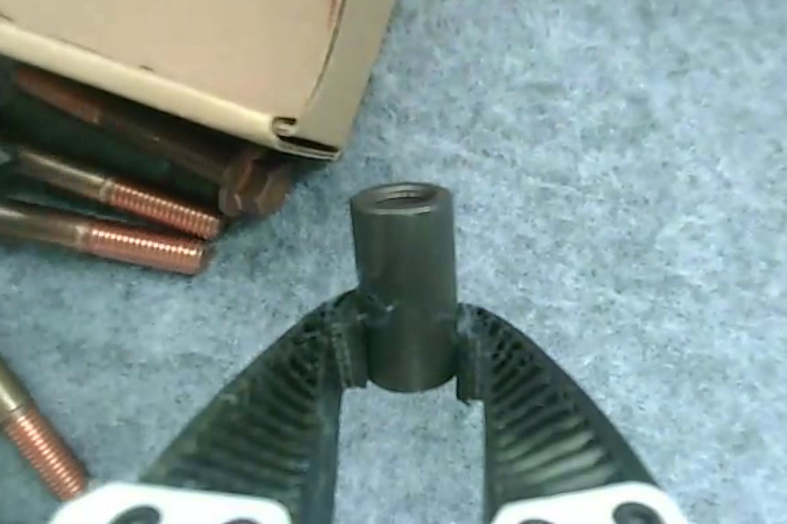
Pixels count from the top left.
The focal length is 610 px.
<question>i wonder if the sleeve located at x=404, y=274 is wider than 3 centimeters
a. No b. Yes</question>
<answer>a</answer>
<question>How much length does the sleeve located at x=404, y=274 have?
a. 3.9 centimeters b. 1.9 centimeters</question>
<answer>a</answer>
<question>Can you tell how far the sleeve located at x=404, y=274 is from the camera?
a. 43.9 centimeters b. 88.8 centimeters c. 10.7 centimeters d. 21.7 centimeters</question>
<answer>c</answer>
